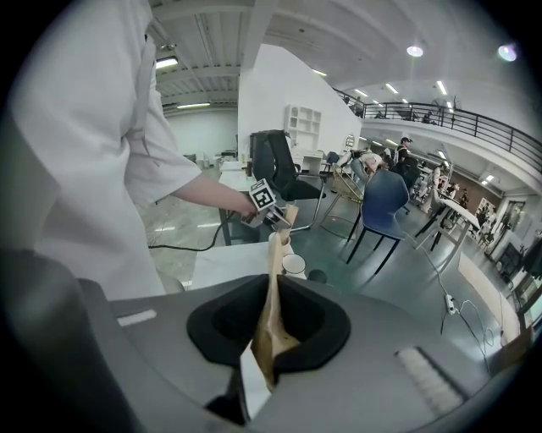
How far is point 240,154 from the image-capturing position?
8.611 ft

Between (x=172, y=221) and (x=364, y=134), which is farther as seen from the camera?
(x=364, y=134)

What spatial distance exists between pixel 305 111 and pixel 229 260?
375.9 cm

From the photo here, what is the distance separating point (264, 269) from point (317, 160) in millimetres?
3726

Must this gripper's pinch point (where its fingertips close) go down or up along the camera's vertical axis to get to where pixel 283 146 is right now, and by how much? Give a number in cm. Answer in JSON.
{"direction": "up", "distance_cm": 56.6}

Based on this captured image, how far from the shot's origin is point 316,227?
1524mm

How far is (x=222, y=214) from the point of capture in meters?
1.231

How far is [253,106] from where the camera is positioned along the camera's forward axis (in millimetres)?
2322

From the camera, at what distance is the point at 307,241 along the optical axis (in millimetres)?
1305

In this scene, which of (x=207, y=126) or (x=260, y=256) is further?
(x=207, y=126)

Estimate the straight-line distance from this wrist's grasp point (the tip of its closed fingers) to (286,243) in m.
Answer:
0.391

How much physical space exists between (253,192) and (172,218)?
223.9 cm

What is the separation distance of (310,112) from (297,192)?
3.028 meters

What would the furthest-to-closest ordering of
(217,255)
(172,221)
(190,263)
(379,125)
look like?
1. (379,125)
2. (172,221)
3. (190,263)
4. (217,255)

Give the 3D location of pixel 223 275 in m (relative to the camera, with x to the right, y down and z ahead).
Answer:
(-0.189, 0.234, 0.425)

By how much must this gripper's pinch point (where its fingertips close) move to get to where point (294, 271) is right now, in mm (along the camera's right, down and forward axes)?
(68, 125, 256)

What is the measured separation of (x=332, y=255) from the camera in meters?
1.139

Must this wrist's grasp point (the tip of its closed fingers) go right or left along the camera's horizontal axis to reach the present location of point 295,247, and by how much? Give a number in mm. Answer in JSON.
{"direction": "right", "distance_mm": 224}

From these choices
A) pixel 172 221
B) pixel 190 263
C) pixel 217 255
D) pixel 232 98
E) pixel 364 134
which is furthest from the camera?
pixel 364 134

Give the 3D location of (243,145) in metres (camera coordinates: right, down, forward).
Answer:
(-0.692, -1.521, 2.645)

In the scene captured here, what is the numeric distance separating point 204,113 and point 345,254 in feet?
17.277

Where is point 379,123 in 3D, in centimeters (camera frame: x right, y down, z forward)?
(416.2, -348.6, 352.9)

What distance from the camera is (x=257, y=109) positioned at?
239.4 cm

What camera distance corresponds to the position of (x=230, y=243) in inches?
56.42

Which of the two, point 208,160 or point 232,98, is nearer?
point 232,98

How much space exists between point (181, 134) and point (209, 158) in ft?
4.422

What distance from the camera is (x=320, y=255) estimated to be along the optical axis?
44.89 inches
